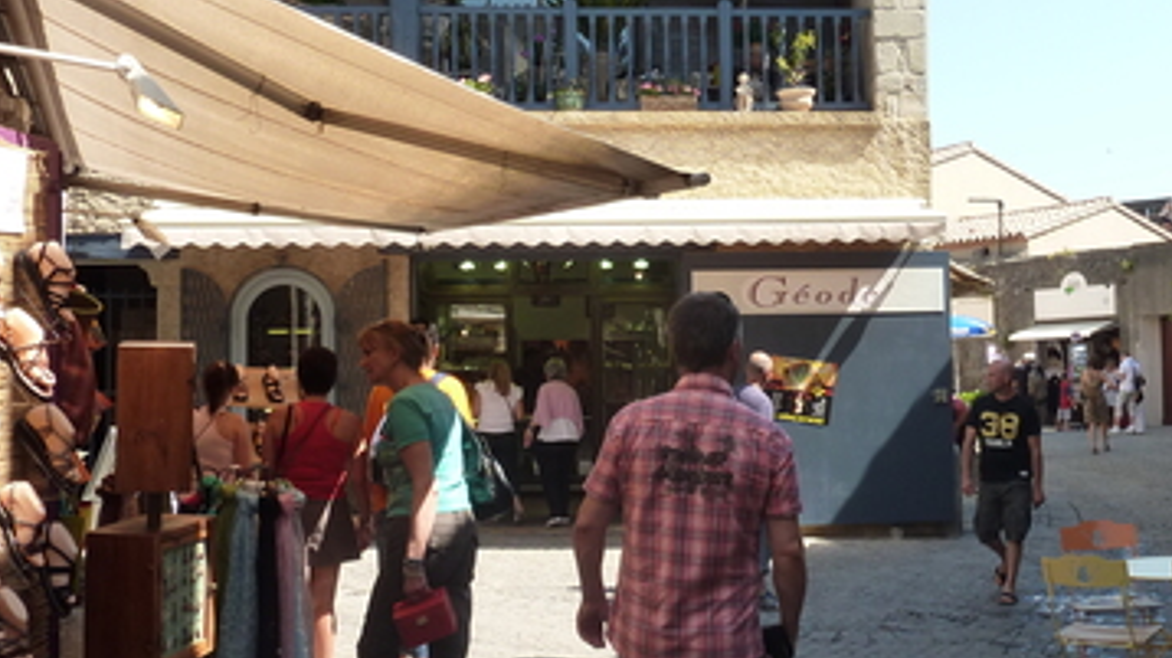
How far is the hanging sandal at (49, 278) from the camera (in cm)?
418.0
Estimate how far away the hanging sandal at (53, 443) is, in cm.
415.6
